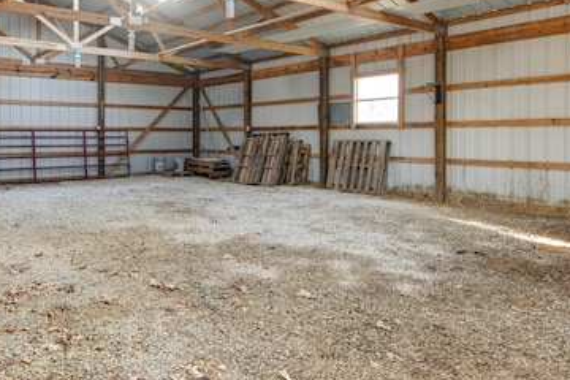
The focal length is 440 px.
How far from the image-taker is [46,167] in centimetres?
1263

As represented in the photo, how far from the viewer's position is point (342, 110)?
11931mm

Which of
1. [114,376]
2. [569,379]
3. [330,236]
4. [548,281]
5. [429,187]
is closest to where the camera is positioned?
[114,376]

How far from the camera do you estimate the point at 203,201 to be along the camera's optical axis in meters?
9.11

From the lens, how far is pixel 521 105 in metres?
9.08

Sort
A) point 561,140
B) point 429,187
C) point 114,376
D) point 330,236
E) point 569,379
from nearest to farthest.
point 114,376 → point 569,379 → point 330,236 → point 561,140 → point 429,187

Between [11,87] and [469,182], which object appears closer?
[469,182]

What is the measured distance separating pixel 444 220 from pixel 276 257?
3.77 meters

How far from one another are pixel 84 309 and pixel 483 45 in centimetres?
899

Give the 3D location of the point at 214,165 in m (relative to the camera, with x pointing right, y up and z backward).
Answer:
(-2.33, 0.82, -14.12)

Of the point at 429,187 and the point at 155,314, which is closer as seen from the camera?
the point at 155,314

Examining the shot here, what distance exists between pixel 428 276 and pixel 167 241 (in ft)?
9.86

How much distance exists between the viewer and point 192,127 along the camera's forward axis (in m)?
15.9

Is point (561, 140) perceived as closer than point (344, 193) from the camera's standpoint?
Yes

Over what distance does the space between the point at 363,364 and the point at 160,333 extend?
1318 mm

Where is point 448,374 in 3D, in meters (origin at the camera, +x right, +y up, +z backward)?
(0.90, -1.04, -2.91)

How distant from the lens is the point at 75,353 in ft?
8.92

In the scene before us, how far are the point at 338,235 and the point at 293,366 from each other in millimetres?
3692

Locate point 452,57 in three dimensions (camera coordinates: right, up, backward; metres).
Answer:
(3.43, 2.84, -9.87)

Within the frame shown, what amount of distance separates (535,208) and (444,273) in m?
5.06

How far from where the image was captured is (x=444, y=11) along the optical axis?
9.59 metres

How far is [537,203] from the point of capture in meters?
9.02

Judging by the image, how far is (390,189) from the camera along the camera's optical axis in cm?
1107
